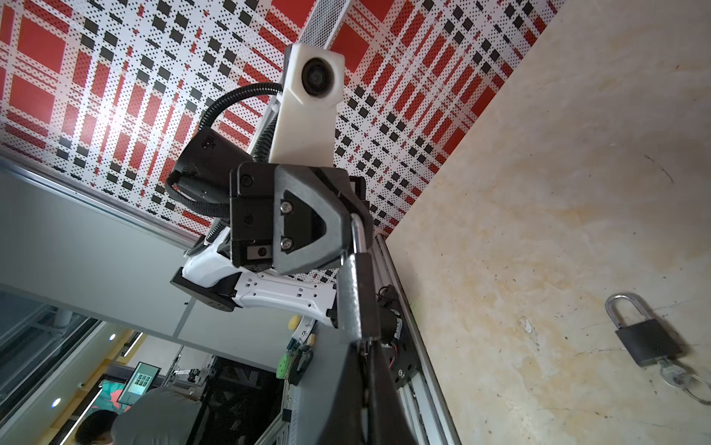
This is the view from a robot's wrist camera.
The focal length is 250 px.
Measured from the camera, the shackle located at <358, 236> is 106 millimetres away.
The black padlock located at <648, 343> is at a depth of 216 millimetres.
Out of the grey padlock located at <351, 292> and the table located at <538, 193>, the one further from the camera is the table.
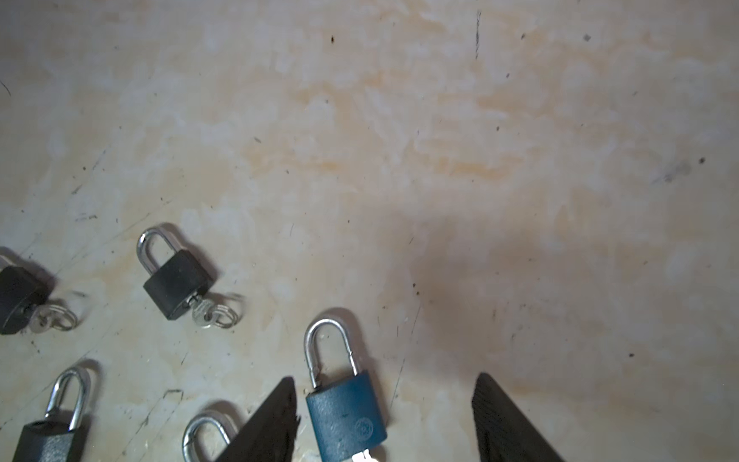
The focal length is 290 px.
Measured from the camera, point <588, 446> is 153 millimetres away.
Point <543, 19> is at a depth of 216 millimetres.
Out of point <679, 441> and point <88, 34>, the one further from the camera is point <88, 34>.
